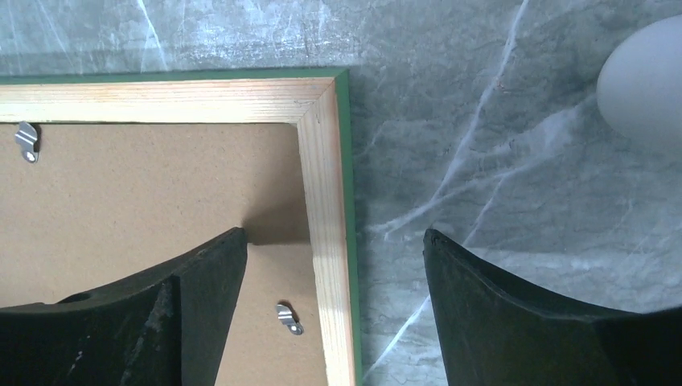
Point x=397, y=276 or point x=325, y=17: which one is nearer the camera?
Point x=325, y=17
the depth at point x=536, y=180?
132 mm
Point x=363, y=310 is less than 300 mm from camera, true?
Yes
